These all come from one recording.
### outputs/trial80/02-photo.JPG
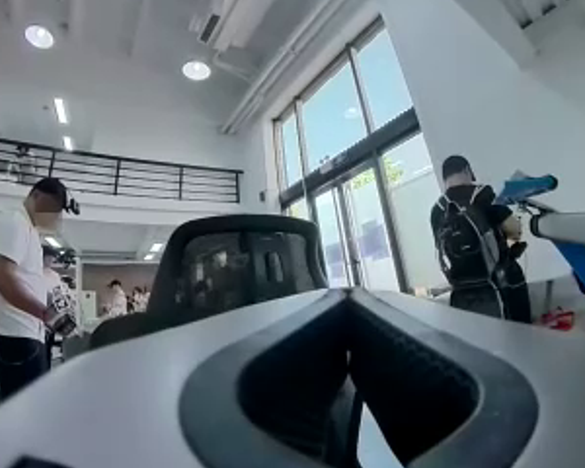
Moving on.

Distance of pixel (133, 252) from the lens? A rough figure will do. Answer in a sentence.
Looking through the camera, pixel (133, 252) is about 631 cm away.
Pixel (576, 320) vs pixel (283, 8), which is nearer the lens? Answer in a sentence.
Between pixel (576, 320) and pixel (283, 8), the one more in the foreground is pixel (576, 320).
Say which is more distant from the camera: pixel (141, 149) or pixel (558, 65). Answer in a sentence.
Comparing pixel (558, 65) and pixel (141, 149), the more distant object is pixel (141, 149).
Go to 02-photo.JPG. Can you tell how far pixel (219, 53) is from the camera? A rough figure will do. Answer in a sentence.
Pixel (219, 53) sits 452 cm from the camera.
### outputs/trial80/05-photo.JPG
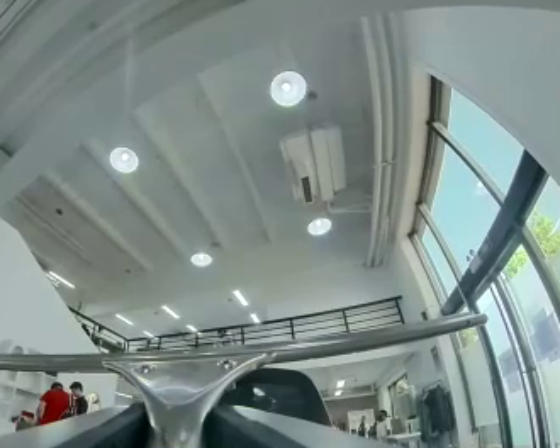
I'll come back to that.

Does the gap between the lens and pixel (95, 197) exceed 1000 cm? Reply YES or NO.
NO
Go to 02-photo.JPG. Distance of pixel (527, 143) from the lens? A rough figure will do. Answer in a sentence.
From the lens, pixel (527, 143) is about 183 cm away.
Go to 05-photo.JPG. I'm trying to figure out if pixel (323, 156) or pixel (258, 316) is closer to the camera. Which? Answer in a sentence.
Comparing pixel (323, 156) with pixel (258, 316), the nearer to the camera is pixel (323, 156).
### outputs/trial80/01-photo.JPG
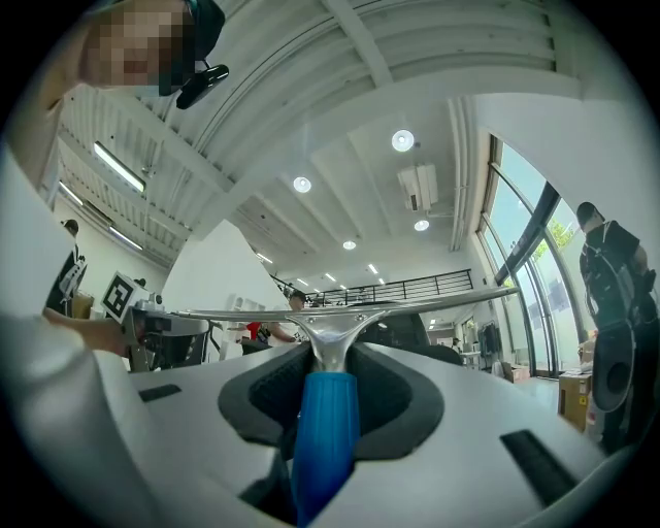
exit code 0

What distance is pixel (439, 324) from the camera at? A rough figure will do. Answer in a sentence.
Relative to the camera, pixel (439, 324) sits at a depth of 523 cm.
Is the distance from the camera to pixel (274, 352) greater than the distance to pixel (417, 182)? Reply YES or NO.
NO
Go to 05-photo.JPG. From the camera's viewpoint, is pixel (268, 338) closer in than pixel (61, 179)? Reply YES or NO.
NO
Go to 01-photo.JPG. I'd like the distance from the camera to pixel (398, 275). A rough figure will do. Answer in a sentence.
The estimated depth of pixel (398, 275) from the camera is 562 cm.
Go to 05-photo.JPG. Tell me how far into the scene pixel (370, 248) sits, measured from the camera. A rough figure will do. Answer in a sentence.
By my estimate, pixel (370, 248) is 594 cm from the camera.
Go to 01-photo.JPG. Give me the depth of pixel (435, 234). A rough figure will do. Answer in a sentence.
The depth of pixel (435, 234) is 526 cm.
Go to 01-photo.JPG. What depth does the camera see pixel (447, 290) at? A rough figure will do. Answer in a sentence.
Seen from the camera, pixel (447, 290) lies at a depth of 460 cm.
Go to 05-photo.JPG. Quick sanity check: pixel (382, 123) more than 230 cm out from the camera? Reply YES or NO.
YES
